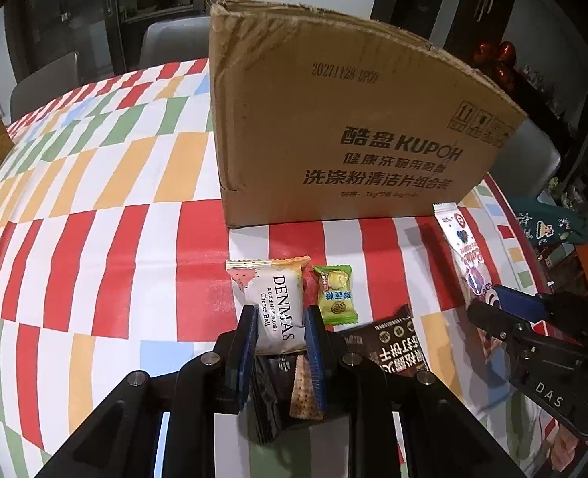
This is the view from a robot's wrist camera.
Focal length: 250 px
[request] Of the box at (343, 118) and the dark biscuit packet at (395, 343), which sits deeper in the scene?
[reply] The dark biscuit packet
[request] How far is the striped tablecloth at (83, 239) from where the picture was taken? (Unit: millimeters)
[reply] Approx. 160 mm
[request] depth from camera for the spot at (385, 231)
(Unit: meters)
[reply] Approx. 0.209 m
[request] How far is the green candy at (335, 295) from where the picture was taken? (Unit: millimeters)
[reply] Approx. 156 mm
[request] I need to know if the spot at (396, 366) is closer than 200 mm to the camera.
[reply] Yes
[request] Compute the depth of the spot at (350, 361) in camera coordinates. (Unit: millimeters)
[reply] Approx. 71 mm
